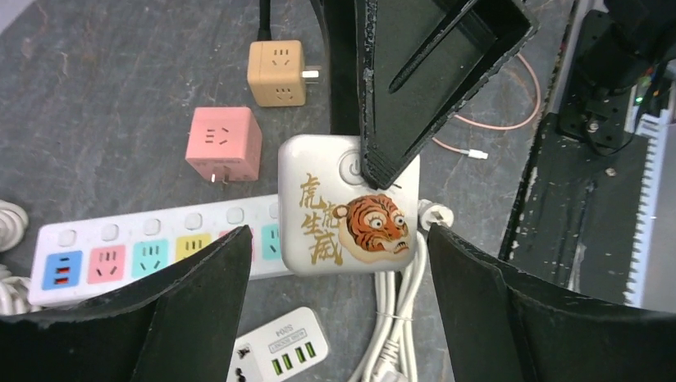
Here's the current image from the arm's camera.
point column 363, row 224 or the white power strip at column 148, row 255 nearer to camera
It's point column 363, row 224.

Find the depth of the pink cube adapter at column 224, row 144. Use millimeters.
Roughly 350 mm.

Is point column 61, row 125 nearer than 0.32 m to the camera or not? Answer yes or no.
No.

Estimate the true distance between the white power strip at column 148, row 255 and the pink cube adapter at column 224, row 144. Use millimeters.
~128 mm

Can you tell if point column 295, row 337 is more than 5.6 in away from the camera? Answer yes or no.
Yes.

